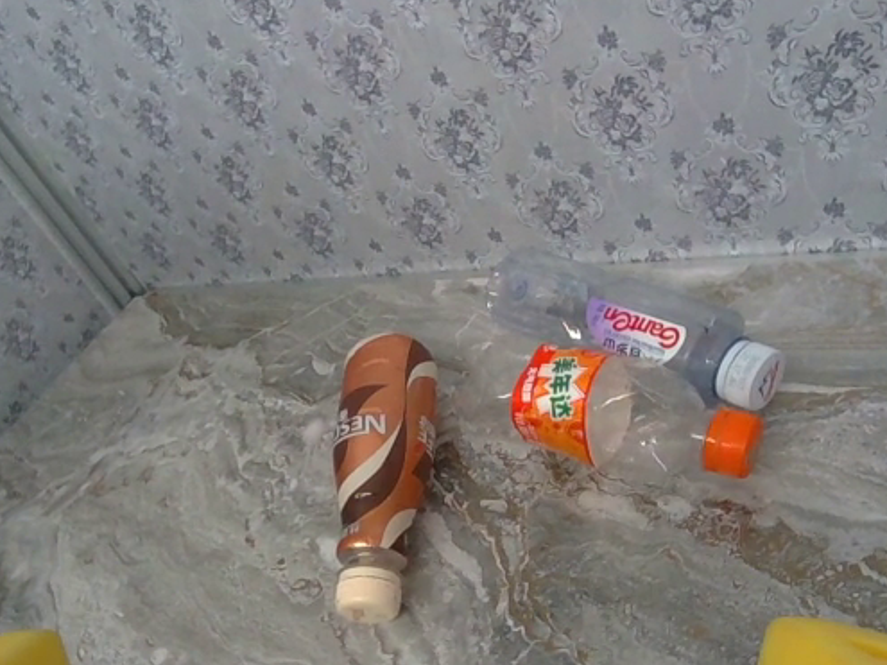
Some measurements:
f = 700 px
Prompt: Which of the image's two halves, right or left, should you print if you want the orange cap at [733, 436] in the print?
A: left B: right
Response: B

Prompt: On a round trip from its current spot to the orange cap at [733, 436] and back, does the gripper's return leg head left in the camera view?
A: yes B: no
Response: A

